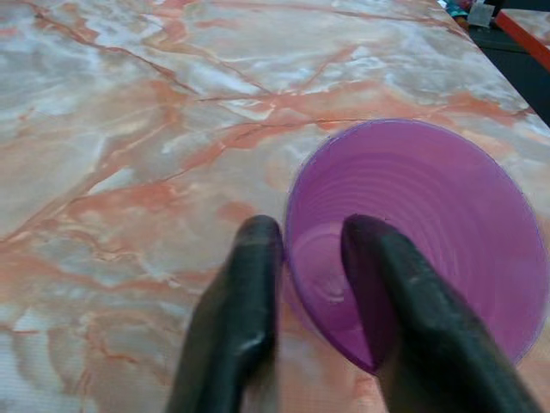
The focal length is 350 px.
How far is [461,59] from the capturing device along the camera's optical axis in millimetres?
394

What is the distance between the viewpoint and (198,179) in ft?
0.725

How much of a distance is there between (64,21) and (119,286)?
0.349 m

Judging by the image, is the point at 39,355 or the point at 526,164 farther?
the point at 526,164

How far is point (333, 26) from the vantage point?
0.433 meters

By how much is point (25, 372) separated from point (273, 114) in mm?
220

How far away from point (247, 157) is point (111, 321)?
13.1cm

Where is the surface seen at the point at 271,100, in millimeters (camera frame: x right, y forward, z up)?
(-3, 295, 89)

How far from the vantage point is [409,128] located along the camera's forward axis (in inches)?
4.92

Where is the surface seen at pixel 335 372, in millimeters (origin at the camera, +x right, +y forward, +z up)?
(26, 148, -71)

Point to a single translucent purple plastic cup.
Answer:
[455, 206]

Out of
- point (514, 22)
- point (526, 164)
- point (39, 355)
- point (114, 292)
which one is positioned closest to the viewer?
point (39, 355)

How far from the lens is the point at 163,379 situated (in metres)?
0.140

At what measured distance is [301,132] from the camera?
267mm

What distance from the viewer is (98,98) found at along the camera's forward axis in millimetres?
276

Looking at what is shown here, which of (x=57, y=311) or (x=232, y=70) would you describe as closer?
(x=57, y=311)

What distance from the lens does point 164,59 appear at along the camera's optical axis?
1.083 feet

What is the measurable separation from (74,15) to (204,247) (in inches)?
14.05
